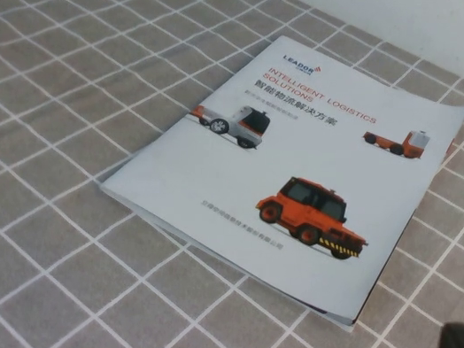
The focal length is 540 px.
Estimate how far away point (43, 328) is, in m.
0.334
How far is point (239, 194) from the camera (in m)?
0.427
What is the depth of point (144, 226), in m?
0.395
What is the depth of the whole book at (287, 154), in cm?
47.7
